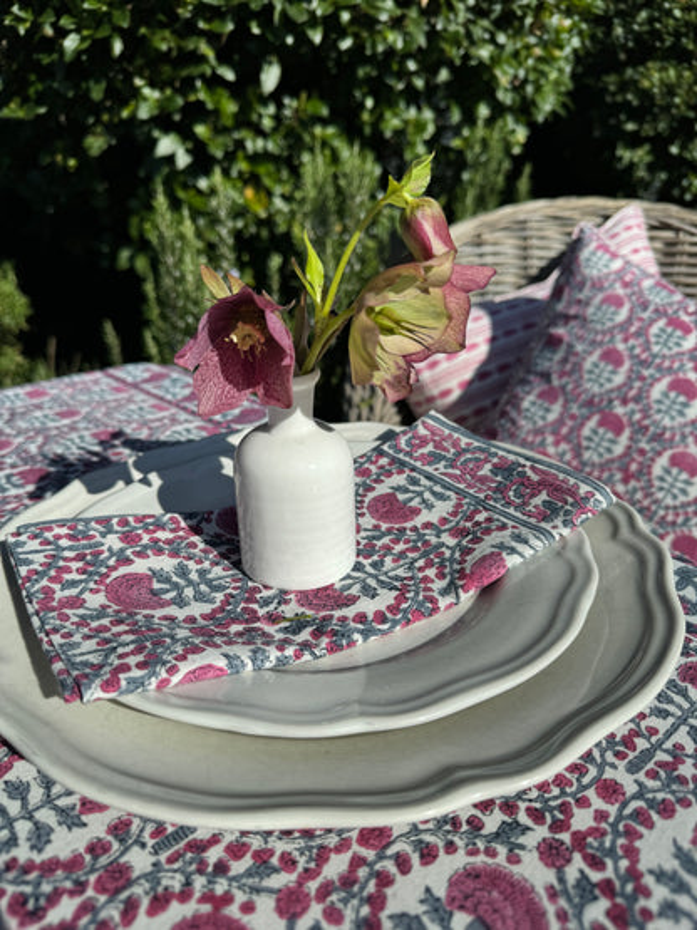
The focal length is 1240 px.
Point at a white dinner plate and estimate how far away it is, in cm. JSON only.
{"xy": [381, 664], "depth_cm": 47.0}
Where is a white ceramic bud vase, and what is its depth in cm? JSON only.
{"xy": [295, 498], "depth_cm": 50.2}
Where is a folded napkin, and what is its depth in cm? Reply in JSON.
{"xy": [245, 625], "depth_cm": 48.9}
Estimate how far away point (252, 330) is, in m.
0.47
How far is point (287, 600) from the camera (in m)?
0.51
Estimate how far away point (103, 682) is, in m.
0.44
